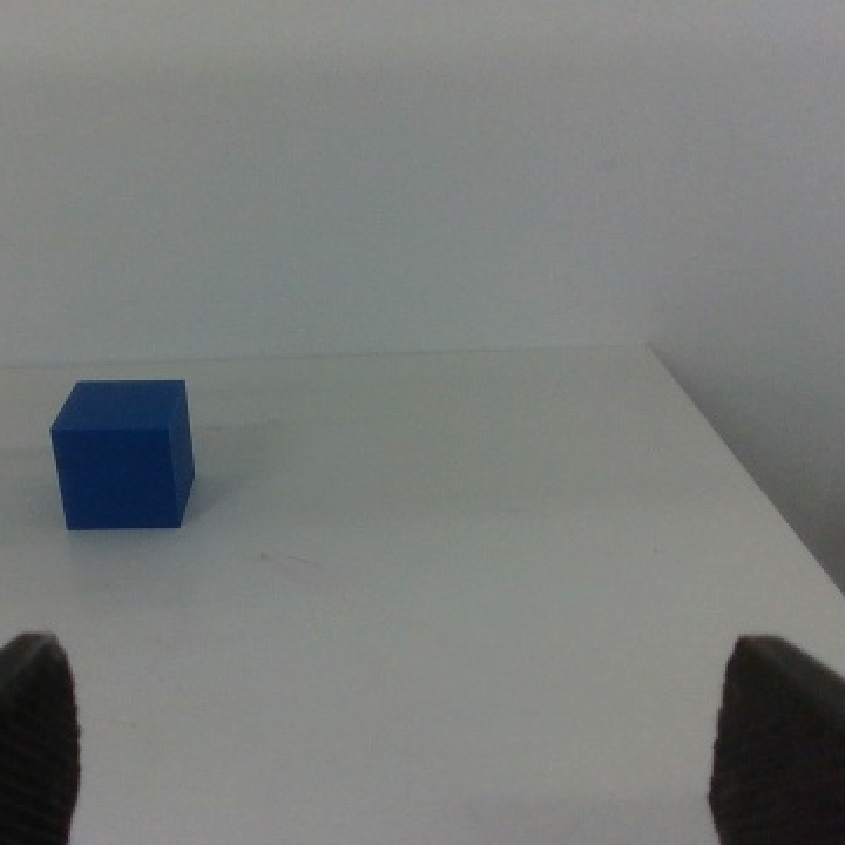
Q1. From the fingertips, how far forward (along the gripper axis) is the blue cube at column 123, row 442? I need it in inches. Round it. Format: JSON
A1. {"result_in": 13}

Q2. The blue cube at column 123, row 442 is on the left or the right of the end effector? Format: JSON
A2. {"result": "left"}

